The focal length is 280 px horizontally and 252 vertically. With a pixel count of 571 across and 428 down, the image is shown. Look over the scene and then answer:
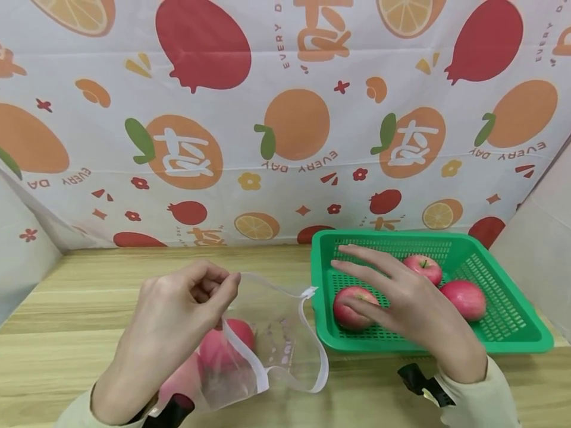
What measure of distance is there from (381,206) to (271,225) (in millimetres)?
250

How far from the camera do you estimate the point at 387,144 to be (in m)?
0.504

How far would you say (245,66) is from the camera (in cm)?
38.8

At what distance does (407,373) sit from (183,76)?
0.518 m

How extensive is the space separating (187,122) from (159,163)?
0.101m

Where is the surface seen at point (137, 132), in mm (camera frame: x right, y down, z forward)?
(-228, -140, 452)

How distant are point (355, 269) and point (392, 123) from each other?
31.4 centimetres

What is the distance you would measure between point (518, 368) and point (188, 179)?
675 millimetres

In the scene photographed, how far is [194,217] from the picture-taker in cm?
59.9

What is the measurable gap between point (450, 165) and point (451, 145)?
50 millimetres

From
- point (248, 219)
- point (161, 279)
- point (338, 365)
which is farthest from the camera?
point (248, 219)

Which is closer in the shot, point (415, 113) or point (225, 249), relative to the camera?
point (415, 113)

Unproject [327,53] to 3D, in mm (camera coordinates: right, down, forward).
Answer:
(58, -248, 385)

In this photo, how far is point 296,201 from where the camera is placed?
58.0 centimetres

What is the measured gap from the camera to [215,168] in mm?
510

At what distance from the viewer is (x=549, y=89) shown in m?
0.458

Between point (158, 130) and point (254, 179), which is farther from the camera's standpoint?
point (254, 179)

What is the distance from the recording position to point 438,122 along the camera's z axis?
494 mm

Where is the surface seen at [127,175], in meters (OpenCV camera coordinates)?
(-0.277, -0.076, 0.514)

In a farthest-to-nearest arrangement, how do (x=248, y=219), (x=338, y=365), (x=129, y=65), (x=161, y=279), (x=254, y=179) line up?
(x=248, y=219), (x=254, y=179), (x=338, y=365), (x=129, y=65), (x=161, y=279)

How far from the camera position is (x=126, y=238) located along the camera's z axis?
64.4 cm

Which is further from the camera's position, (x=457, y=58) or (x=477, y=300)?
(x=477, y=300)

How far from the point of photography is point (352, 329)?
493mm
